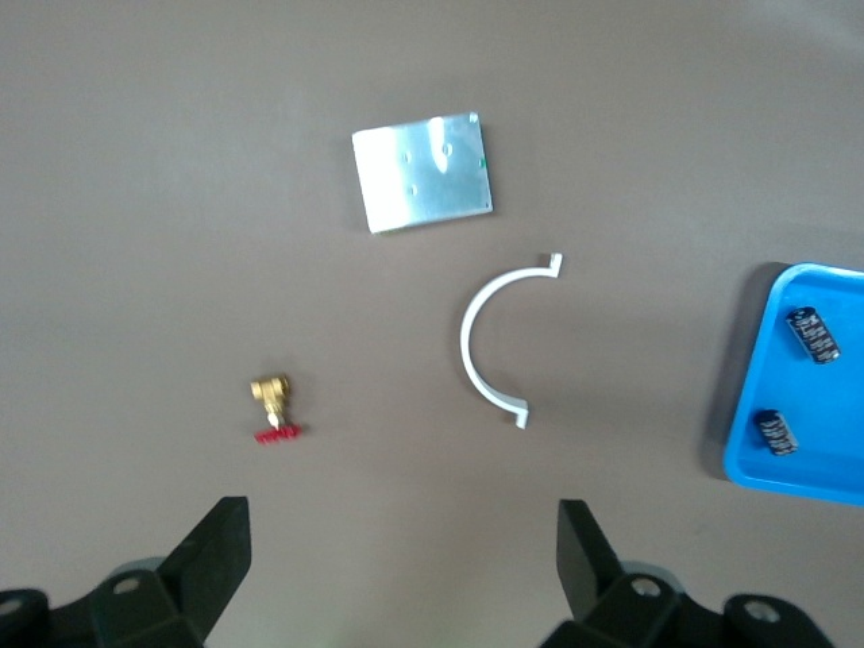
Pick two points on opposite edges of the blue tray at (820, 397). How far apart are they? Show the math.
Actual span ~ 26.1 cm
Opposite edges: (792, 493), (827, 266)
Apparent span = sqrt((827 - 792)**2 + (493 - 266)**2) = 230 px
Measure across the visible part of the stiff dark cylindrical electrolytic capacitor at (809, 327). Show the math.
Actual span ~ 6.7 cm
Opposite edges: (797, 309), (830, 360)
Apparent span = sqrt((830 - 797)**2 + (360 - 309)**2) = 61 px
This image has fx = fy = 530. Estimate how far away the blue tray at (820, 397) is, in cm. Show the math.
Distance from the camera = focal length * actual span / apparent span = 530 * 26.1 / 230 = 60.1 cm
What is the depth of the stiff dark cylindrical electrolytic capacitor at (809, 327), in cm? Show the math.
Distance from the camera = focal length * actual span / apparent span = 530 * 6.7 / 61 = 58.2 cm
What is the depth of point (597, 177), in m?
0.572
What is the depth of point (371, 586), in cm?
66.0
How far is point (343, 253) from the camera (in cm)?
58.8
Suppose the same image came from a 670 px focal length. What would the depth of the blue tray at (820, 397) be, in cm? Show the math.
Distance from the camera = focal length * actual span / apparent span = 670 * 26.1 / 230 = 76.0 cm
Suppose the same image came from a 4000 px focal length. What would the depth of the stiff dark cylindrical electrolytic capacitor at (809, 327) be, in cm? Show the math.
Distance from the camera = focal length * actual span / apparent span = 4000 * 6.7 / 61 = 439.3 cm
